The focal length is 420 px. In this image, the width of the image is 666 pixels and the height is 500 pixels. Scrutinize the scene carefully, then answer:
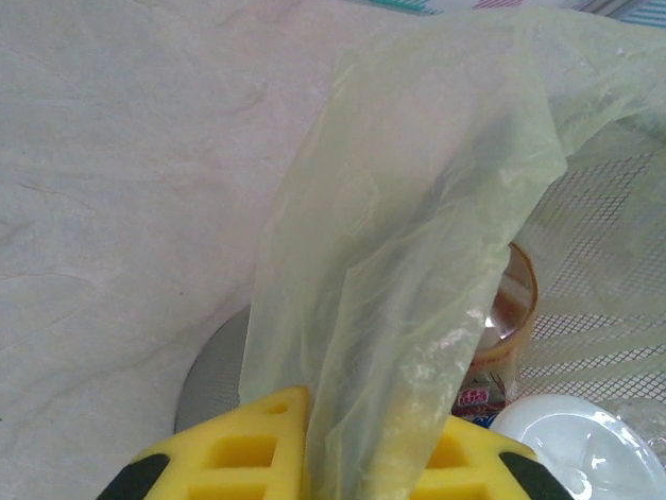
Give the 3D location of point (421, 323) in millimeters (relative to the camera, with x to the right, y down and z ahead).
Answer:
(13, 11, 63)

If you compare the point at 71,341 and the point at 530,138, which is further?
the point at 71,341

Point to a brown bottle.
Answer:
(507, 310)

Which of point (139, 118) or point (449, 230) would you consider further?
point (139, 118)

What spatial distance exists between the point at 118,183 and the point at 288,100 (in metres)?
0.186

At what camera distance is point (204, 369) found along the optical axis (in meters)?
0.313

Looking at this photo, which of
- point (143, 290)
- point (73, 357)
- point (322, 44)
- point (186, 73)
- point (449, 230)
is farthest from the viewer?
point (322, 44)

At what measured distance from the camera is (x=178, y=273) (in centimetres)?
32.6

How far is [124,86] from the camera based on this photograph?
34.0 cm

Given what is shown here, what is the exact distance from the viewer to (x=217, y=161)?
0.366m

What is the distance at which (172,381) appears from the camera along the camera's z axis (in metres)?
0.306

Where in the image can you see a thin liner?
[420, 252]

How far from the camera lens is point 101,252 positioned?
0.302m

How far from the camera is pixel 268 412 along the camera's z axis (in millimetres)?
75

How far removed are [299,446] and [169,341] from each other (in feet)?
0.901

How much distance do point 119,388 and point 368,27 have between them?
1.540 feet

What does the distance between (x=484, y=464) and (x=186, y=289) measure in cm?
29.9

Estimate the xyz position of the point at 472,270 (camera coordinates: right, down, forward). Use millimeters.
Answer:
(21, 3, 64)

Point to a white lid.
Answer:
(583, 453)

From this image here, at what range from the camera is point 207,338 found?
0.325m
